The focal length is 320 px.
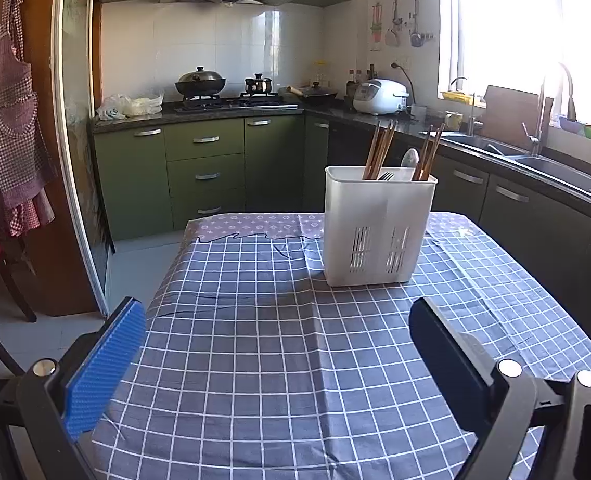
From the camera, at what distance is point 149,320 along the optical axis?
36.8 centimetres

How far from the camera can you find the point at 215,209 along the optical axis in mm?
1944

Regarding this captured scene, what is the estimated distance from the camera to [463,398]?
72 millimetres

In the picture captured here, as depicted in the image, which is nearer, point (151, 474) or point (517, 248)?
point (151, 474)

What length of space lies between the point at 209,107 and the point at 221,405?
184.7cm

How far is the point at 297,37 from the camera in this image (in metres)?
2.15

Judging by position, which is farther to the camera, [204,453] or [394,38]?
[394,38]

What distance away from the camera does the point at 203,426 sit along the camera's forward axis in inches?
9.79

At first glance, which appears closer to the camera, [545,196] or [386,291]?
[386,291]

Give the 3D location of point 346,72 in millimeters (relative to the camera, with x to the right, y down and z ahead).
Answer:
(390, -1221, 2107)

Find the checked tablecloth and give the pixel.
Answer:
(280, 392)

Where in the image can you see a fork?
(386,176)

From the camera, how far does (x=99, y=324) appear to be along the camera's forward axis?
123.4 centimetres

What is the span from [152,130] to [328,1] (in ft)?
5.37

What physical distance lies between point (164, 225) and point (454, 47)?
207.1 cm

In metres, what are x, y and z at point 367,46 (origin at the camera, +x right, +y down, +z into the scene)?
(0.532, -1.354, 1.924)

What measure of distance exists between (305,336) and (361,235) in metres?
0.15

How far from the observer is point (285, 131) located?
189.5cm

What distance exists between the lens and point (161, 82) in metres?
1.87
